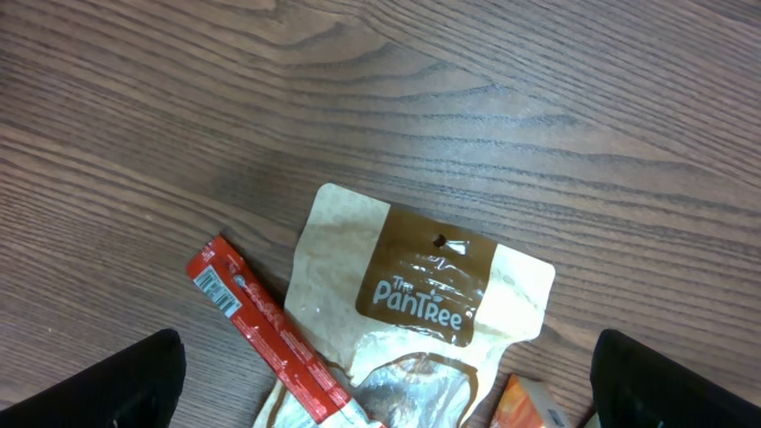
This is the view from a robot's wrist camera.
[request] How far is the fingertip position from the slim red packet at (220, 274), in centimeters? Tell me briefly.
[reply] 16.7 centimetres.
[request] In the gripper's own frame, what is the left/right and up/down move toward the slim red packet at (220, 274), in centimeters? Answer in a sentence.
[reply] The gripper should go 9.7 centimetres to the left and 6.2 centimetres down.
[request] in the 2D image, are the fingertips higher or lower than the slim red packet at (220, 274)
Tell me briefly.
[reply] In the 2D image, the fingertips appear lower than the slim red packet at (220, 274).
